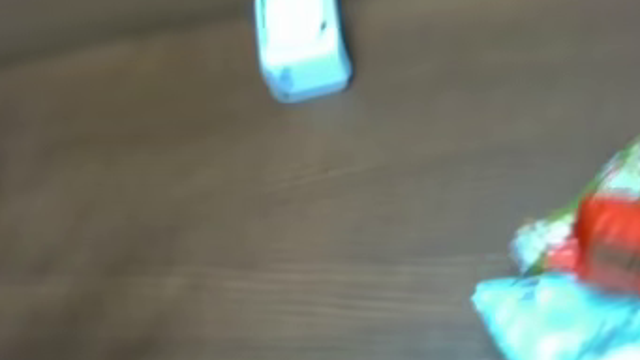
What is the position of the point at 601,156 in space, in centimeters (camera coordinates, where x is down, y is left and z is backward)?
(-2.1, -25.0, -53.3)

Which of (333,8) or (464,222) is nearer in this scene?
(464,222)

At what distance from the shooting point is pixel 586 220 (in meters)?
0.396

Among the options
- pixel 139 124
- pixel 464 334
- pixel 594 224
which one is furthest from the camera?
pixel 139 124

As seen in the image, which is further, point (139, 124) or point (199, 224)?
point (139, 124)

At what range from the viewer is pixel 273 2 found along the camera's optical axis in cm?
68.1

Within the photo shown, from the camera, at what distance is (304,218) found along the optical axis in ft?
2.001

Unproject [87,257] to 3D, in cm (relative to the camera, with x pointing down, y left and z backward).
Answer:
(8.7, 26.0, -68.6)

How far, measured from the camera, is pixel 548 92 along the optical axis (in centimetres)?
58.8

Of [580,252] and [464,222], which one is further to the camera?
[464,222]

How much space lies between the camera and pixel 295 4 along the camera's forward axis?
2.199 feet

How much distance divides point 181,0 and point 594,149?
56.3cm

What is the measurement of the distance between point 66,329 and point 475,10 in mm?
564

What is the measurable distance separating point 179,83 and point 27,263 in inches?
11.28

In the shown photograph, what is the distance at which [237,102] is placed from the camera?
2.426 feet

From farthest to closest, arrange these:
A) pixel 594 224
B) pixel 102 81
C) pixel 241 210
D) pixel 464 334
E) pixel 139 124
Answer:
pixel 102 81, pixel 139 124, pixel 241 210, pixel 464 334, pixel 594 224

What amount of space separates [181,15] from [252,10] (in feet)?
0.348

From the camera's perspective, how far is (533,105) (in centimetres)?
58.7

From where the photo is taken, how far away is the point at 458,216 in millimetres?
550

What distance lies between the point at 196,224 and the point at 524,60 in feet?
1.261

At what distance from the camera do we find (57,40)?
3.057 feet

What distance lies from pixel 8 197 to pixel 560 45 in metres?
0.694

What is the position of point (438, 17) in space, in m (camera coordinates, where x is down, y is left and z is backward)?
(-0.186, -0.136, -0.696)
